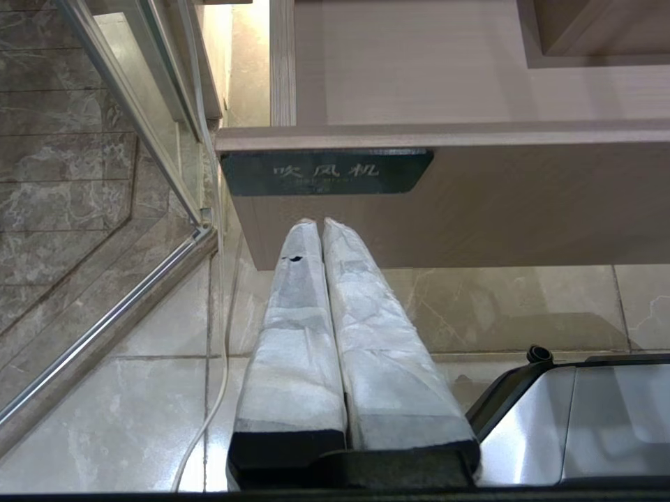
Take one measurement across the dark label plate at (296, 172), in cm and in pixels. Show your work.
Actual size ≈ 9.5 cm
Opposite edges: (224, 174), (426, 170)
Size in the image = √((426 − 224)² + (174 − 170)²) = 202 px
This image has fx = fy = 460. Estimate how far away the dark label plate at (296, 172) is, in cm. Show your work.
Distance from the camera = focal length × actual size ÷ size in the image = 460 × 9.5 ÷ 202 = 21.6 cm
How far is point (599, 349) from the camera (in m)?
0.58
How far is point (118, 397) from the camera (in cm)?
56.9
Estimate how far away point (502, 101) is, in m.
0.41
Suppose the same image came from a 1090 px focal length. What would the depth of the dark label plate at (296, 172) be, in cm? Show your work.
Distance from the camera = focal length × actual size ÷ size in the image = 1090 × 9.5 ÷ 202 = 51.3 cm
